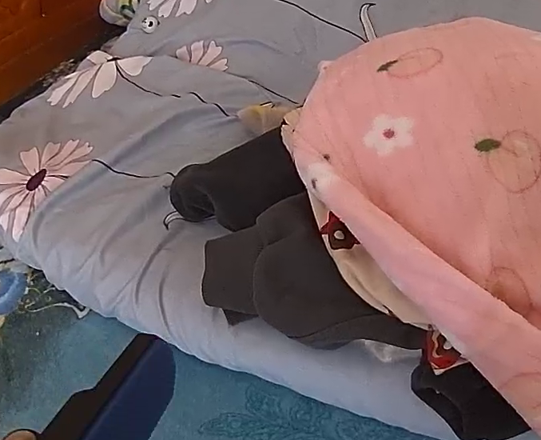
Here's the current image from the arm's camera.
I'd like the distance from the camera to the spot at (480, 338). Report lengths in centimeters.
26.3 centimeters.

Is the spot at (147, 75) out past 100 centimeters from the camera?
No.

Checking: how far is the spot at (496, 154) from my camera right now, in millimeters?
290 millimeters.

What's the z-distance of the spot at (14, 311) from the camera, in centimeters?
48.9 centimeters.

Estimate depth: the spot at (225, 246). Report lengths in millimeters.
396 millimeters.

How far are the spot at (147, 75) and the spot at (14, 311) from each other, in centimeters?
37.4 centimeters.

